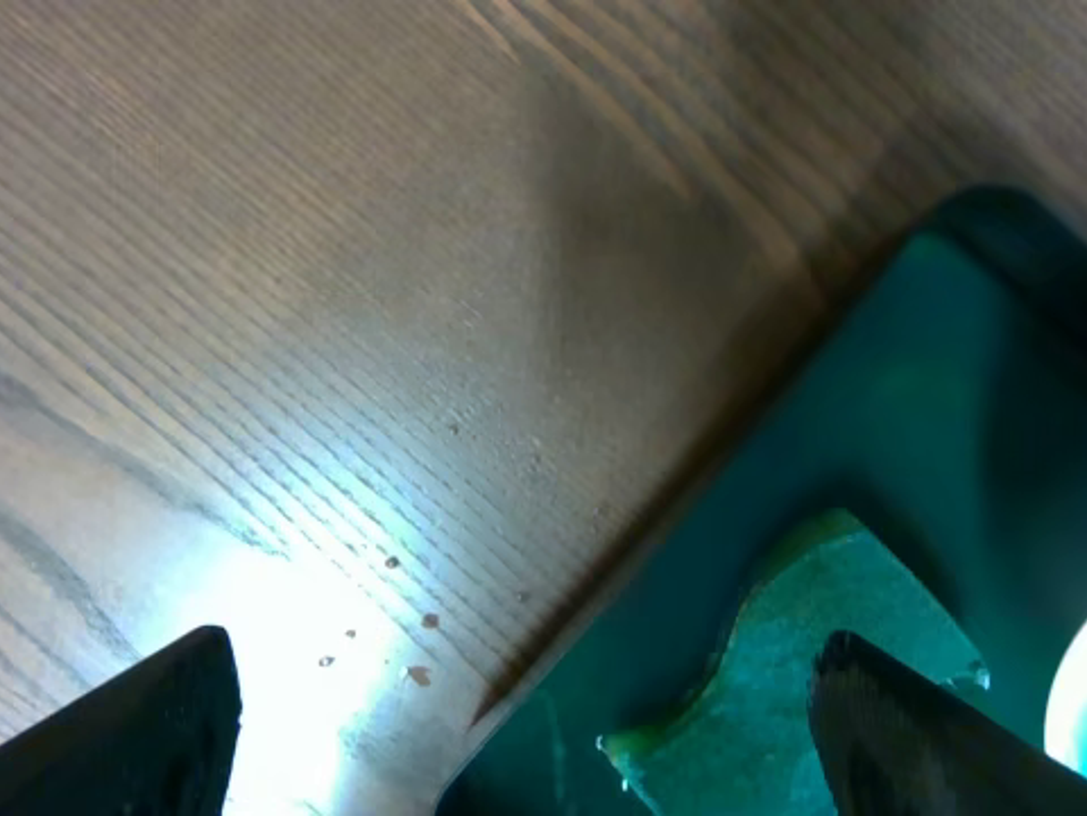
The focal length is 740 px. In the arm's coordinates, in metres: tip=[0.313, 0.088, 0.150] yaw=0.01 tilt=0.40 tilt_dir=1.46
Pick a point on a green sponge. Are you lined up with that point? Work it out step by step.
Green sponge: pixel (719, 760)
Where the gripper would land: (502, 479)
Error right in the picture ≈ 0.069 m
Error up in the picture ≈ -0.088 m
Picture right, in the arm's axes = (cos(yaw), sin(yaw)) = (cos(0.01), sin(0.01)) = (1.000, 0.010)
Picture up, in the arm's axes = (-sin(yaw), cos(yaw)) = (-0.010, 1.000)
Move = error right × picture right + error up × picture up = 0.069 × (1.000, 0.010) + (-0.088) × (-0.010, 1.000) = (0.070, -0.087) m
New position = tip + move = (0.313, 0.088) + (0.070, -0.087) = (0.383, 0.001) m
Distance to move = √(0.070² + (-0.087)²) = 0.112 m
Lined up (within 0.02 m)? 0.112 ≥ 0.02, so no
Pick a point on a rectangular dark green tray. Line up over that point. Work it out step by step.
Rectangular dark green tray: pixel (1006, 415)
Where the gripper would land: (502, 479)
Error right in the picture ≈ 0.177 m
Error up in the picture ≈ 0.023 m
Picture right, in the arm's axes = (cos(yaw), sin(yaw)) = (cos(0.01), sin(0.01)) = (1.000, 0.010)
Picture up, in the arm's axes = (-sin(yaw), cos(yaw)) = (-0.010, 1.000)
Move = error right × picture right + error up × picture up = 0.177 × (1.000, 0.010) + 0.023 × (-0.010, 1.000) = (0.177, 0.025) m
New position = tip + move = (0.313, 0.088) + (0.177, 0.025) = (0.490, 0.113) m
Distance to move = √(0.177² + 0.025²) = 0.179 m
Lined up to begin with (within 0.02 m)? 0.179 ≥ 0.02, so no
